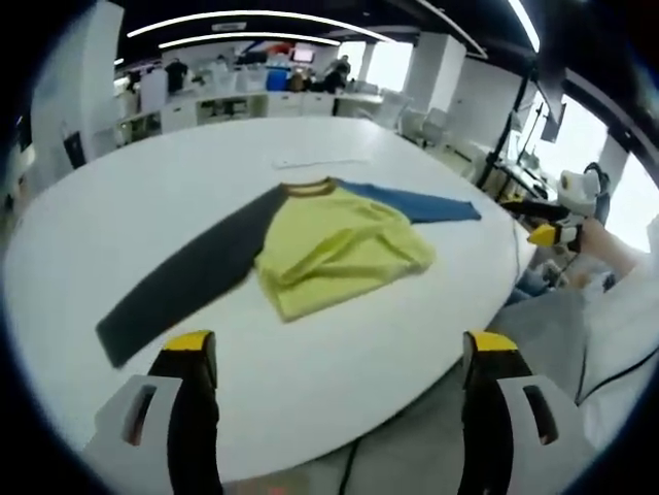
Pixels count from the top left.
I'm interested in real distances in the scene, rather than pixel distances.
So how far is the point at column 290, row 286 from the point at column 298, row 355? around 3.8 inches
How much more remote from the camera is the point at column 490, row 251 than the point at column 290, row 286? around 6.3 inches
What's the z-distance of the point at column 298, row 355 from the camera? around 8.9 inches
Estimate the camera's range to the point at column 326, row 141. around 29.6 inches
What's the as-the-crow-flies distance from the point at column 159, row 266 to the point at column 346, row 322? around 11.9 inches
If I'm looking through this camera, how far away is the point at column 159, row 266? around 10.2 inches
what's the real distance the point at column 326, row 141 to the point at column 429, row 134 around 123.2 inches
